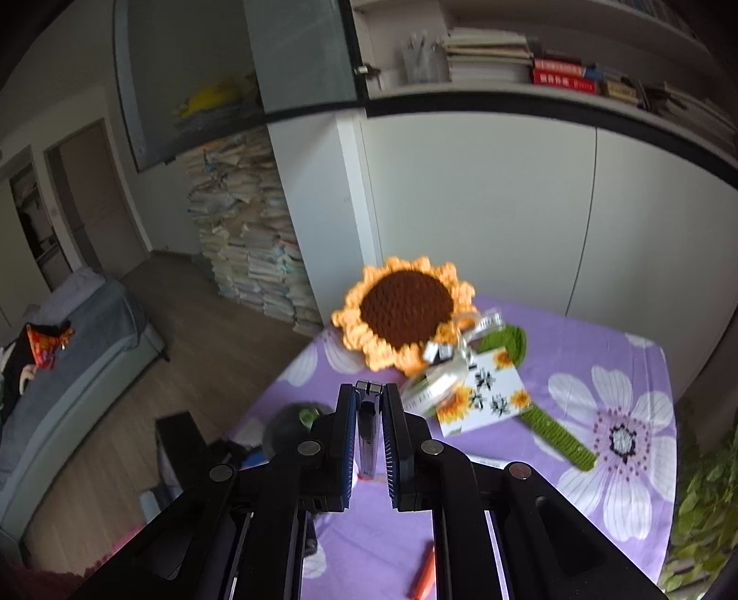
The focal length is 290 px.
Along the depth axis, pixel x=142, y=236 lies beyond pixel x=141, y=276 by 38 cm.
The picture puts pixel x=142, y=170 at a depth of 27 cm.
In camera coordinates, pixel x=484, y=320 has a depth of 35 cm.
